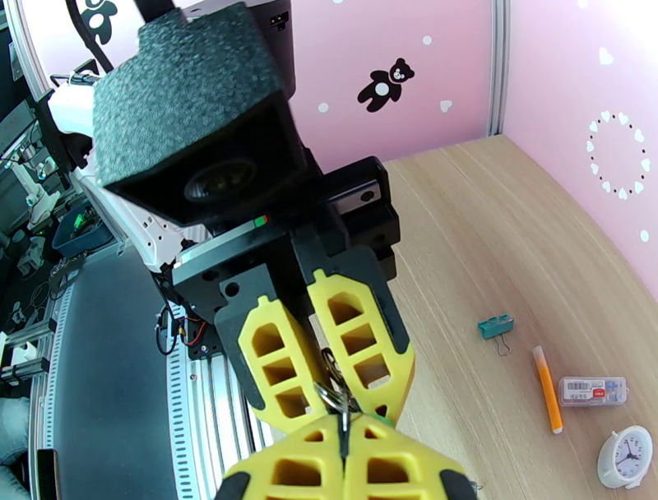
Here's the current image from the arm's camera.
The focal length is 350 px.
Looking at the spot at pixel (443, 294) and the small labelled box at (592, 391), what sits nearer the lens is the small labelled box at (592, 391).
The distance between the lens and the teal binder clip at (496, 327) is 45.7 cm.
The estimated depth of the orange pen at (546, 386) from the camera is 38.3 cm.
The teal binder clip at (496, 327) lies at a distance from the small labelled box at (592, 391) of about 18.7 cm.
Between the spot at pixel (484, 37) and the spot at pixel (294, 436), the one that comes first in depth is the spot at pixel (294, 436).
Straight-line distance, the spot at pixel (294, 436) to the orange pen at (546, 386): 44.3 cm.
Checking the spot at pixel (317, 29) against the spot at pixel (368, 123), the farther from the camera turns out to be the spot at pixel (368, 123).
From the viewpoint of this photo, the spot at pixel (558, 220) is 58.7 cm away.
